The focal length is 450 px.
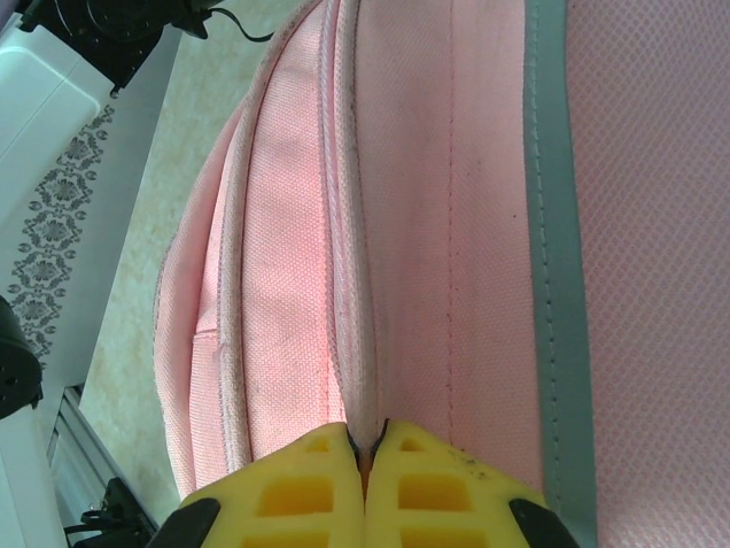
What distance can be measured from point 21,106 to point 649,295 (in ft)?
1.055

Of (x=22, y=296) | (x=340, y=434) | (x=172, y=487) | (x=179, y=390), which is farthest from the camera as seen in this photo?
(x=22, y=296)

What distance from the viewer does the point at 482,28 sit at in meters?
0.124

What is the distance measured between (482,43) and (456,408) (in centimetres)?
9.7

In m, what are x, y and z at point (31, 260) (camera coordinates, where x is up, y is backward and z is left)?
(0.019, -0.618, 0.462)

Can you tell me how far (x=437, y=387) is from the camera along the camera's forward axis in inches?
4.23

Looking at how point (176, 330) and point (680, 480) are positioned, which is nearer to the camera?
point (680, 480)

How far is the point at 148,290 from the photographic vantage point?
58.4cm

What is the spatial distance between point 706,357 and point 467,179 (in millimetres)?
67

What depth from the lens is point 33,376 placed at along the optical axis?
307 millimetres

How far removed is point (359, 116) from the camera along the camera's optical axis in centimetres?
10.4

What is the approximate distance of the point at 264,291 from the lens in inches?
4.91

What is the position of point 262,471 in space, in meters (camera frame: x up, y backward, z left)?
(-0.031, -0.070, 0.016)

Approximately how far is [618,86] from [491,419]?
8.5 centimetres

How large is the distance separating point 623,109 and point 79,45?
29.2cm

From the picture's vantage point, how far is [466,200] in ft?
0.387

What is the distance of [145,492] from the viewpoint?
53.2 centimetres

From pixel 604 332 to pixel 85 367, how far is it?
31.70 inches

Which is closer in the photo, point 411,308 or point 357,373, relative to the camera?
point 357,373

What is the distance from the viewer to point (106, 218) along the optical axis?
669 millimetres

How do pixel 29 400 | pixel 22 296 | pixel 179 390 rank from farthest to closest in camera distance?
1. pixel 22 296
2. pixel 29 400
3. pixel 179 390

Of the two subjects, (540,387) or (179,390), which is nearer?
(540,387)

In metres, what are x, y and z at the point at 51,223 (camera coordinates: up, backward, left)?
(0.070, -0.622, 0.437)
